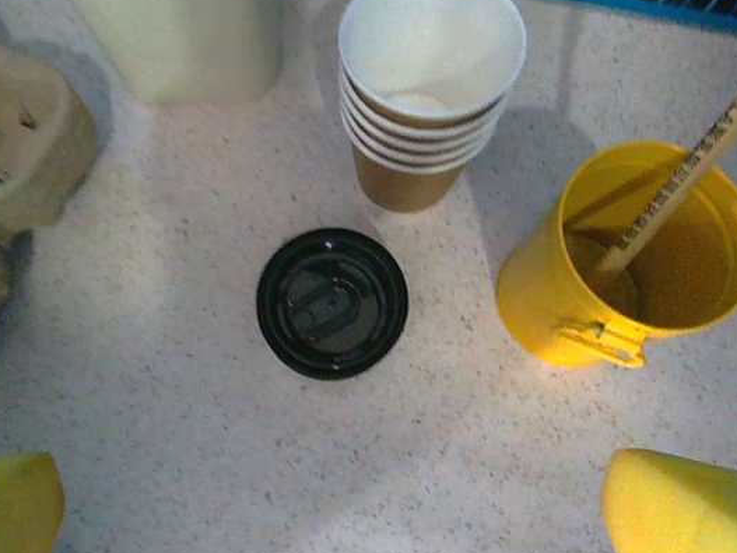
**Question:** From the camera's view, can you rule out the black lid located at (x=330, y=290) being to the left of the yellow can located at (x=694, y=273)?
(A) yes (B) no
**Answer:** (B) no

**Question:** Turn the photo upside down with a half-turn. Is the black lid located at (x=330, y=290) then to the left or right of the yellow can located at (x=694, y=273)?
(A) left (B) right
**Answer:** (B) right

